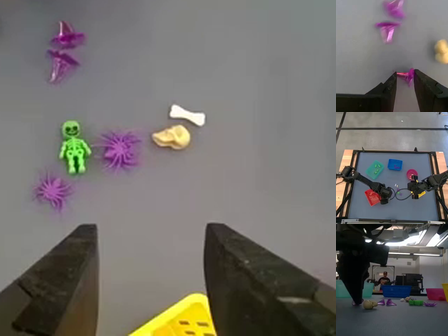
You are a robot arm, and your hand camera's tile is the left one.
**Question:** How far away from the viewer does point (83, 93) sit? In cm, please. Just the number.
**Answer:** 31.3

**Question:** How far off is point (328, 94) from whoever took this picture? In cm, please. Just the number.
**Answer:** 36.0

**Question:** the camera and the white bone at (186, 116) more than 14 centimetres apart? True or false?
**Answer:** True.

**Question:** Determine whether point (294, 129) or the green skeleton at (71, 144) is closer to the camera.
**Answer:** green skeleton at (71, 144)

